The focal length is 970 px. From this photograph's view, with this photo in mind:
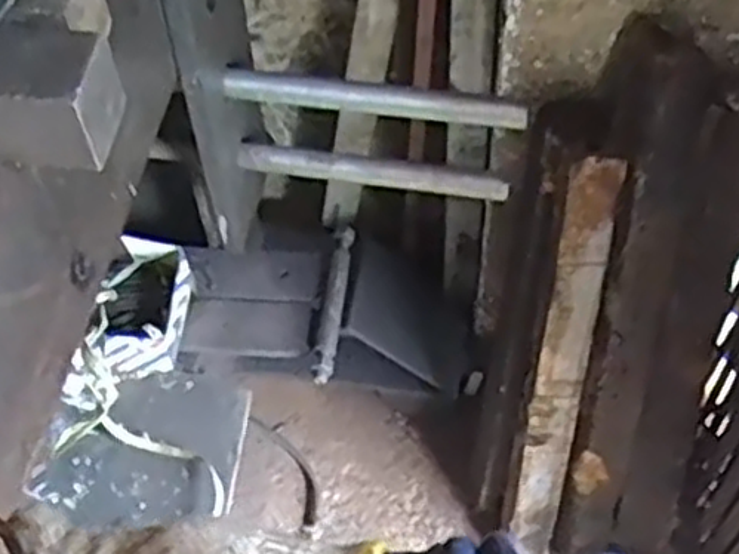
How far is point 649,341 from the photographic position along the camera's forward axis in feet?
3.53

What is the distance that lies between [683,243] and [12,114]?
74.1 cm

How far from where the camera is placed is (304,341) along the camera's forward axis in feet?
3.43

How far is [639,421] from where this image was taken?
45.45 inches

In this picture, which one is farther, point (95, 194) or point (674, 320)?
point (674, 320)

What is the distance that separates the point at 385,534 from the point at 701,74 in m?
0.75

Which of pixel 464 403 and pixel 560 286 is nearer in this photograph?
pixel 560 286

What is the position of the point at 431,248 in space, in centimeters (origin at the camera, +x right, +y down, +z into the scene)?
(8.8, -4.1, 136.5)

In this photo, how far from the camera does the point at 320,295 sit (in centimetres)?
108.3

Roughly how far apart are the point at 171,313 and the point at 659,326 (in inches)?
21.07

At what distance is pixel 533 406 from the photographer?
3.664 ft

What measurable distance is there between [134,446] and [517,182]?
1.648ft

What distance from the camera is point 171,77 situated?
759 mm

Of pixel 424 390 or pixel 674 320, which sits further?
pixel 424 390

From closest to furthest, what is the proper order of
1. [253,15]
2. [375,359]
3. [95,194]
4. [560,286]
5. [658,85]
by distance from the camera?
1. [95,194]
2. [658,85]
3. [560,286]
4. [253,15]
5. [375,359]

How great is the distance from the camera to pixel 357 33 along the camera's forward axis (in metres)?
1.11

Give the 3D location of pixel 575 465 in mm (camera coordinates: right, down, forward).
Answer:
(249, 229, 1173)

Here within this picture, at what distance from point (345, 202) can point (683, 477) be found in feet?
1.88

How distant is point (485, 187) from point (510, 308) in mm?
345

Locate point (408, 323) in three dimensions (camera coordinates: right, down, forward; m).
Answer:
(0.055, 0.067, 1.389)

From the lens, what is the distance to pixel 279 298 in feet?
3.54

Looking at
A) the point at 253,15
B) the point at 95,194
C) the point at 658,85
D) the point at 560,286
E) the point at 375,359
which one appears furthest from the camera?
the point at 375,359

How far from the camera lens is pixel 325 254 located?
112.2 cm
